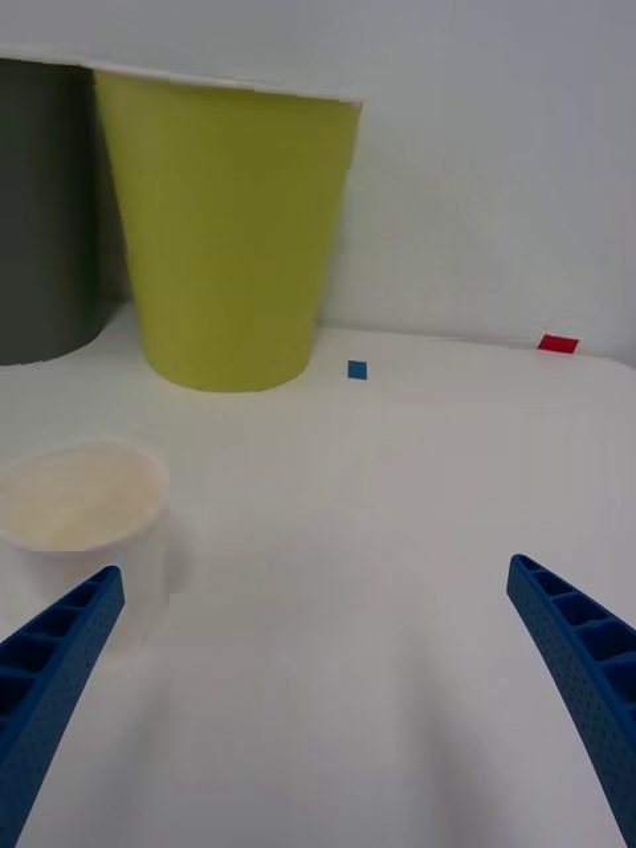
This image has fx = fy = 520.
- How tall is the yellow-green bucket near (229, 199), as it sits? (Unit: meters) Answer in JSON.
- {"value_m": 0.221}
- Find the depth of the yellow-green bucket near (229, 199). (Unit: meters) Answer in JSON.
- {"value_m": 0.347}
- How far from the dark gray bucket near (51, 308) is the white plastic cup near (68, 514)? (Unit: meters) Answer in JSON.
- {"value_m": 0.271}
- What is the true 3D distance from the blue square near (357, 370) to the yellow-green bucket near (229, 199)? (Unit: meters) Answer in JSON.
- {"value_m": 0.215}
